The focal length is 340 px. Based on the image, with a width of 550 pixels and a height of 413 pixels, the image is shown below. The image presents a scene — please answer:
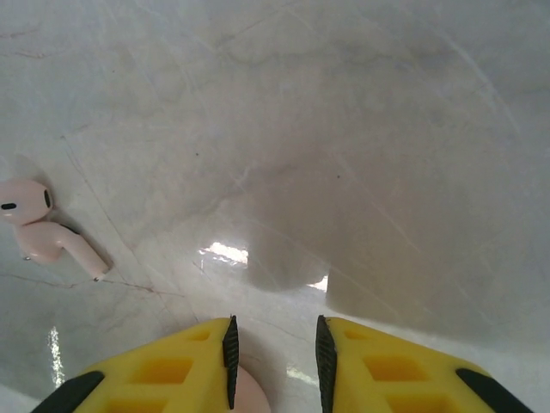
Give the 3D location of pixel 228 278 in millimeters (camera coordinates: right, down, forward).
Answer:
(-14, 23, 108)

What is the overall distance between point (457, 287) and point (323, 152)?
0.050 meters

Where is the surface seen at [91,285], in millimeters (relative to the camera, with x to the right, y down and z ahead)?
(-68, 29, 126)

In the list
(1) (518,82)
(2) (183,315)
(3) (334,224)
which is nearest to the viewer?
(1) (518,82)

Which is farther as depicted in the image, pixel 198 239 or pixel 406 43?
pixel 198 239

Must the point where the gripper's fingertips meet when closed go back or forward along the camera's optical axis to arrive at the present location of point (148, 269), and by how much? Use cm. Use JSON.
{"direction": "forward", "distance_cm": 2.3}

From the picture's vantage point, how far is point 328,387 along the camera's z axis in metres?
0.081

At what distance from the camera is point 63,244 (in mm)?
116

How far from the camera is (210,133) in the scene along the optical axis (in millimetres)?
93

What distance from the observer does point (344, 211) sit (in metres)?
0.090

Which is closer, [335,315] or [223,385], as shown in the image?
[223,385]

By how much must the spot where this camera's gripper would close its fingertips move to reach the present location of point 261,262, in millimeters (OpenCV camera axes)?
(-4, -18, 10)

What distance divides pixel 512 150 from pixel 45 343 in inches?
7.25

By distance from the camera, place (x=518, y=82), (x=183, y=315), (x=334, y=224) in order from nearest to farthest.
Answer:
(x=518, y=82) < (x=334, y=224) < (x=183, y=315)

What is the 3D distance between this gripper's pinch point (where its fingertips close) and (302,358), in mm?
24

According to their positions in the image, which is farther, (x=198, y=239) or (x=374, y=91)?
(x=198, y=239)

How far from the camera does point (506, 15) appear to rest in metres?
0.067

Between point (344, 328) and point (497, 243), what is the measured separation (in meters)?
0.043

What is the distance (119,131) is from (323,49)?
6.4 cm

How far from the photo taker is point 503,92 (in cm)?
7.1

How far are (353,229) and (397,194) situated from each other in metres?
0.015

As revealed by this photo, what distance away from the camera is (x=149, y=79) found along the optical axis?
93 millimetres

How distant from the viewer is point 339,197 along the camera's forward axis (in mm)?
89

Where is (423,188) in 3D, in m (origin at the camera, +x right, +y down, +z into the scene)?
(0.037, -0.005, 0.082)

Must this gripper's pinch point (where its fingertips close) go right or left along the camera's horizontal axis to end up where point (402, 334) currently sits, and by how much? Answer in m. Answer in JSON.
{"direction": "right", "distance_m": 0.037}

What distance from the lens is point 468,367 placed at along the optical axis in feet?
0.206

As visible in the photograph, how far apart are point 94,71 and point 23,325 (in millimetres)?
119
